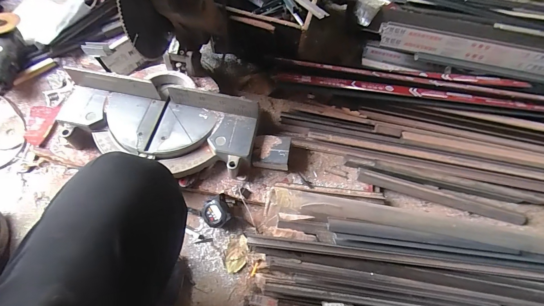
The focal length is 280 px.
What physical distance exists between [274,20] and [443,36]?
49.7 cm

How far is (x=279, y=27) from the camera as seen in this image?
29.30 inches

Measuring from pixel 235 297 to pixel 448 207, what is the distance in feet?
1.97

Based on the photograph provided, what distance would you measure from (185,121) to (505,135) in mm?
892

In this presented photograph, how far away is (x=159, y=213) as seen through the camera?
31.0 cm

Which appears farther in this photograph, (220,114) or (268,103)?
(268,103)

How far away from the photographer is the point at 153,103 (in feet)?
2.31

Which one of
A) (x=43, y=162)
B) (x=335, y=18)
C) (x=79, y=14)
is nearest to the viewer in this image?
(x=43, y=162)

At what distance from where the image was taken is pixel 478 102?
76.9 centimetres

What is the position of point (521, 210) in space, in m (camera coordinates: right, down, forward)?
(0.682, 0.158, 0.755)

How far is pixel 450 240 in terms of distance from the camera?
65.9 centimetres

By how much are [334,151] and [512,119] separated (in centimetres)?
52.5

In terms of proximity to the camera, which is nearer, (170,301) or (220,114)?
(170,301)

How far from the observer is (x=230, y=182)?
27.66 inches

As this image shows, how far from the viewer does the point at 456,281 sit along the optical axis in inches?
24.89

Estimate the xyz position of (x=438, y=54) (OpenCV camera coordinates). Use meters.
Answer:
(0.503, -0.298, 0.835)

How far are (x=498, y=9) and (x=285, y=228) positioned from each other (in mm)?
1222

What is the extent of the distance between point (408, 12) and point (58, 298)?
49.05 inches

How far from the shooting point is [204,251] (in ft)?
2.18

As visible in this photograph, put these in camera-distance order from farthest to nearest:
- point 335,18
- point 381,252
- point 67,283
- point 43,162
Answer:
1. point 335,18
2. point 43,162
3. point 381,252
4. point 67,283

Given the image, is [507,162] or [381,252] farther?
[507,162]

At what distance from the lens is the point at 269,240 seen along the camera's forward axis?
0.64m

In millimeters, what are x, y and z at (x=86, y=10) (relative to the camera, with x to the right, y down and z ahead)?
(-589, -454, 880)
